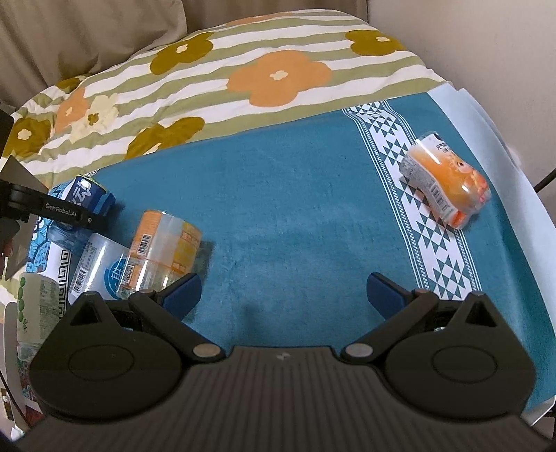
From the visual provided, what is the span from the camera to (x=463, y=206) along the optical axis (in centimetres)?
18.6

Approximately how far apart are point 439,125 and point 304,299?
285 mm

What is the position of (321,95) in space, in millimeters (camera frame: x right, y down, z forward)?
(101, -301, 607)

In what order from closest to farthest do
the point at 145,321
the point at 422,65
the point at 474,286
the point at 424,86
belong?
the point at 145,321, the point at 474,286, the point at 424,86, the point at 422,65

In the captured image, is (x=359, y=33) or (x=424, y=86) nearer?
(x=424, y=86)

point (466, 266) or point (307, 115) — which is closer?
point (466, 266)

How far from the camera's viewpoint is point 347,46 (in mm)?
721

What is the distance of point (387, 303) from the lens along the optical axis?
107 millimetres

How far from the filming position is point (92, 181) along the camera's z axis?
233mm

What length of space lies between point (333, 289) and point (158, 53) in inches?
43.85

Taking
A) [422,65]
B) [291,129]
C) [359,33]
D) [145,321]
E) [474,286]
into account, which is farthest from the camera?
[359,33]

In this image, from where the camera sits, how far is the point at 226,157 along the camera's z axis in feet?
0.980

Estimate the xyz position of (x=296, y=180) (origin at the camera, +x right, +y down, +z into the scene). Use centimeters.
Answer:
(1.5, -3.5, 27.2)

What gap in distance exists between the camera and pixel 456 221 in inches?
7.68

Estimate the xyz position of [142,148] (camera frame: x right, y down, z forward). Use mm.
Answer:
(-367, -170, 599)

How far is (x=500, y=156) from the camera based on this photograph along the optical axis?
209mm

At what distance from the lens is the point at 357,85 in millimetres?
604

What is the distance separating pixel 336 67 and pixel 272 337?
2.370ft

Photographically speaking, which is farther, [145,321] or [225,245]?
[225,245]

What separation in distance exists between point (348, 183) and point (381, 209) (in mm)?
44

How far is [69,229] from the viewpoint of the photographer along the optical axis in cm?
20.3

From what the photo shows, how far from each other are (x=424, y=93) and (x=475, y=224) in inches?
8.83

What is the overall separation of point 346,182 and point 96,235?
255mm
